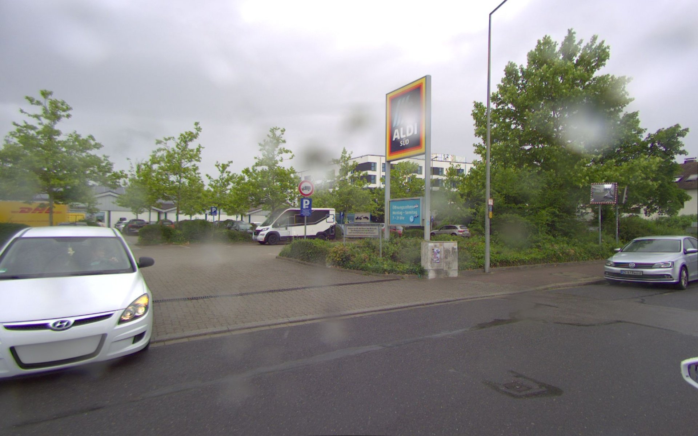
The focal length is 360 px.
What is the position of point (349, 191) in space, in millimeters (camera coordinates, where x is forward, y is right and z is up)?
(33953, -206, 2652)

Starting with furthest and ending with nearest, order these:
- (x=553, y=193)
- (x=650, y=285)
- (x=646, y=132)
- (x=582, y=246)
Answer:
1. (x=646, y=132)
2. (x=553, y=193)
3. (x=582, y=246)
4. (x=650, y=285)

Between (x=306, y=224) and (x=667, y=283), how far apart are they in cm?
2118

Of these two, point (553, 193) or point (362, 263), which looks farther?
point (553, 193)

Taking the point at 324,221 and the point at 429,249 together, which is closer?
the point at 429,249

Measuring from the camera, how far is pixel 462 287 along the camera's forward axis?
898cm

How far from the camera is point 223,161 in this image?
43.1 metres

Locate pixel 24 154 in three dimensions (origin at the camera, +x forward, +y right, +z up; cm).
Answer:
(1983, -1814, 351)

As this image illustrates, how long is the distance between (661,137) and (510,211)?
1490cm

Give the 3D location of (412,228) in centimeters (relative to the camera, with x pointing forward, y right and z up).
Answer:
(3935, 672, -84)

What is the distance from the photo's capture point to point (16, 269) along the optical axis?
16.8 feet

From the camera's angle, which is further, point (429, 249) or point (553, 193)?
point (553, 193)

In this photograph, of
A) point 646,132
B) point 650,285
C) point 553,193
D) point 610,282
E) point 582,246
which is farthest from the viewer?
point 646,132

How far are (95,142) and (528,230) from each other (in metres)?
25.9

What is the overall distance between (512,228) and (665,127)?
15163 mm

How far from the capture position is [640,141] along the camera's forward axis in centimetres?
2320

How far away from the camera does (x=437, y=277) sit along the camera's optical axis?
10.2m

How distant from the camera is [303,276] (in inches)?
381

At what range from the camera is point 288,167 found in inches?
1186

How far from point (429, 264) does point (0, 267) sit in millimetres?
8855

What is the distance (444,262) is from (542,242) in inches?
238

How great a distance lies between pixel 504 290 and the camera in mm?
8950

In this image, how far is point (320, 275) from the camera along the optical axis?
32.4 feet
